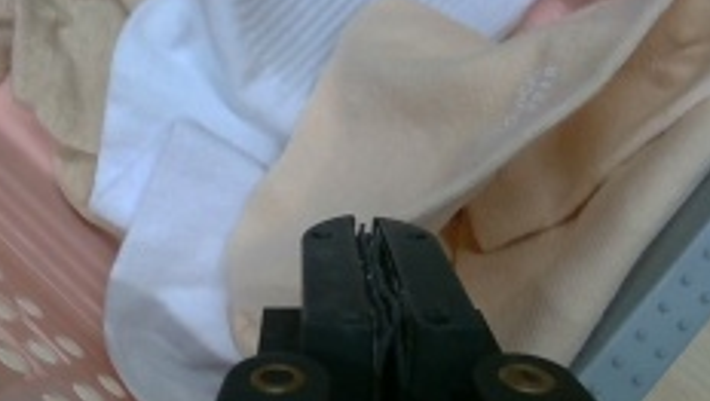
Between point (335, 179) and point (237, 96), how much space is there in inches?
1.34

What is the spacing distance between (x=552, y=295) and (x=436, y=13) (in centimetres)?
9.6

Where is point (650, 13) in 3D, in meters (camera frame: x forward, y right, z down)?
(0.138, 0.058, -0.037)

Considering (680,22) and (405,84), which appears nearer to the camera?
(680,22)

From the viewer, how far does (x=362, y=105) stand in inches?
6.62

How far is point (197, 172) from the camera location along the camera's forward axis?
0.17 meters

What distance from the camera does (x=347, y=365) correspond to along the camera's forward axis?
7.8 centimetres

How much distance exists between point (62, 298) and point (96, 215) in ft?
0.09

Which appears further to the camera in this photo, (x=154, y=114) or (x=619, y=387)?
(x=154, y=114)

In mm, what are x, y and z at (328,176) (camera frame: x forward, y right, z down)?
(168, -7, -6)

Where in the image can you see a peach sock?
(512, 127)

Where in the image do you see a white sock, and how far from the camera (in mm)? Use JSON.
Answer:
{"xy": [270, 62], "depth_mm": 174}

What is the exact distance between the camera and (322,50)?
18.3cm

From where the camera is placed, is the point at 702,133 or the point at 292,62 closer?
the point at 702,133

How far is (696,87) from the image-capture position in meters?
0.13

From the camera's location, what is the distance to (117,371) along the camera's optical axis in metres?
0.17

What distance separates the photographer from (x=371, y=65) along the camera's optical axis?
0.17 m

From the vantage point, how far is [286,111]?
176 mm

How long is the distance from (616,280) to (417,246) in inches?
1.60
